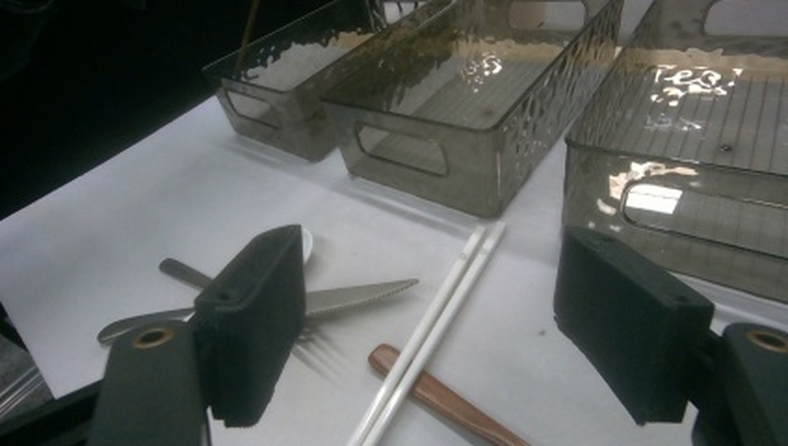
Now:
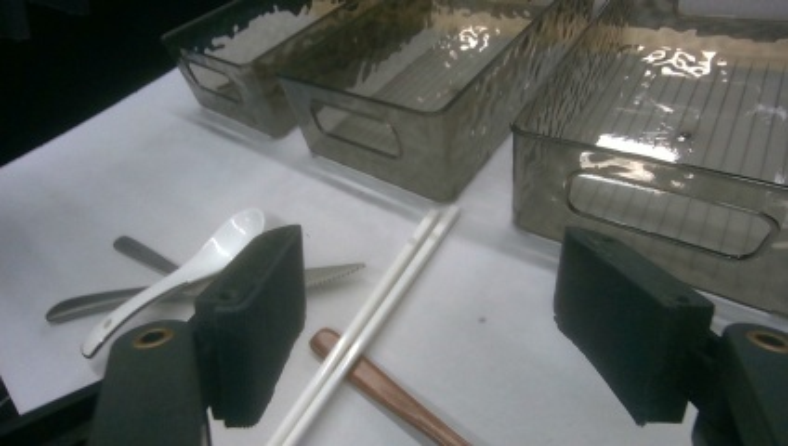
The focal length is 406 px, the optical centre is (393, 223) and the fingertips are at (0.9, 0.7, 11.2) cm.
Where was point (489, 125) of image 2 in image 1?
[531, 143]
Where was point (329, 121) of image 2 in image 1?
[369, 143]
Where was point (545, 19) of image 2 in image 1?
[580, 42]
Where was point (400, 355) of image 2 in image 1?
[462, 370]
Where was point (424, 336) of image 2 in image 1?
[485, 350]
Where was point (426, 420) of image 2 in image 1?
[498, 435]
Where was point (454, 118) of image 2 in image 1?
[502, 135]
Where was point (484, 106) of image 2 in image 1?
[527, 125]
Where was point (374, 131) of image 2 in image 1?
[417, 150]
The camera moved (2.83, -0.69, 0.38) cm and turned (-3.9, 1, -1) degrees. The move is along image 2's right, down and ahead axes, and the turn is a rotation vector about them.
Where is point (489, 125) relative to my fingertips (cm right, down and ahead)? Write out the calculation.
In image 1: (531, 143)
Lens distortion: small
Corrected for the turn = (531, 143) rotated by (3.9, -1, 1) degrees = (527, 117)
Shift in x = 527 − 489 = 38 px
Pixels from centre = 527 − 393 = 134 px
Depth = (focal length × move right − pixels from centre × move ahead) ÷ shift = (406 × 2.83 − 134 × 0.38) ÷ 38 = (1148.98 − 50.92) ÷ 38 = 1098.06 ÷ 38 = 28.9 cm
Right of the camera = (x − centre x) × depth ÷ focal length = (489 − 393) × 28.9 ÷ 406 = 6.8 cm
Down from the camera = (y − centre y) × depth ÷ focal length = (125 − 223) × 28.9 ÷ 406 = -7.0 cm
From the fingertips = (right, down, depth) − fingertips = (6.8, -7.0, 28.9) − (0.9, 0.7, 11.2) = (5.9, -7.7, 17.7) cm
Would the fingertips close on that exact spot? no
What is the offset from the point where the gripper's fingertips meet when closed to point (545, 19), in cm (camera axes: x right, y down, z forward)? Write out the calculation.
In image 1: (580, 42)
Lens distortion: small
Corrected for the turn = (580, 42) rotated by (3.9, -1, 1) degrees = (581, 13)
Shift in x = 581 − 545 = 36 px
Pixels from centre = 581 − 393 = 188 px
Depth = (focal length × move right − pixels from centre × move ahead) ÷ shift = (406 × 2.83 − 188 × 0.38) ÷ 36 = (1148.98 − 71.44) ÷ 36 = 1077.54 ÷ 36 = 29.9 cm
Right of the camera ≈ 11.3 cm
Down from the camera ≈ -15.2 cm
From the fingertips = (right, down, depth) − fingertips = (11.3, -15.2, 29.9) − (0.9, 0.7, 11.2) = (10.4, -15.9, 18.7) cm
Would the fingertips close on that exact spot? no
